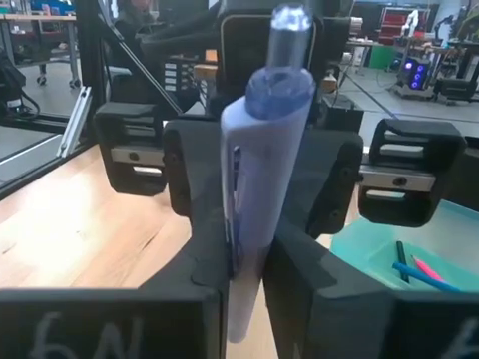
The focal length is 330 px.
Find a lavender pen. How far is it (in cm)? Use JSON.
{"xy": [264, 150], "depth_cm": 6.3}
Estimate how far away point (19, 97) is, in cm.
73.0
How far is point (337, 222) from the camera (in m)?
0.174
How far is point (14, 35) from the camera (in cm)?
367.4
